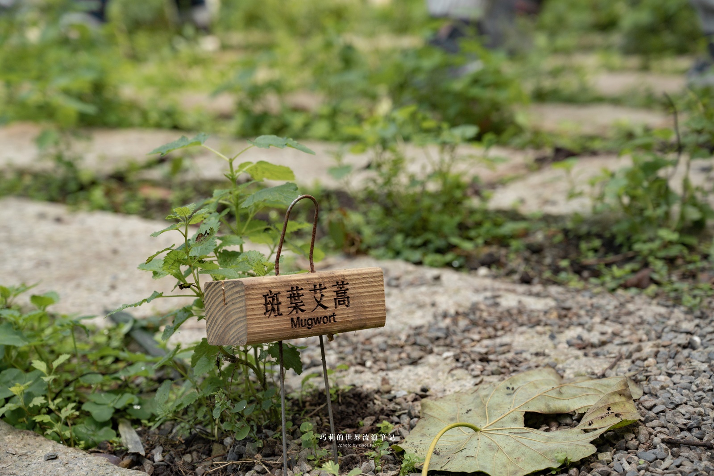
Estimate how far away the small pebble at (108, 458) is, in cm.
164.8
